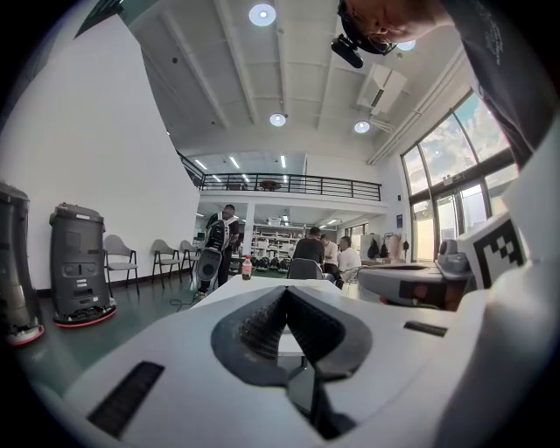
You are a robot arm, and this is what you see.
estimated depth of pixel column 211, row 186:
5.24 m
pixel column 261, row 104 depth estimate:
4.06 m
direct distance pixel column 240, row 192–pixel column 191, row 150:
3.66 m
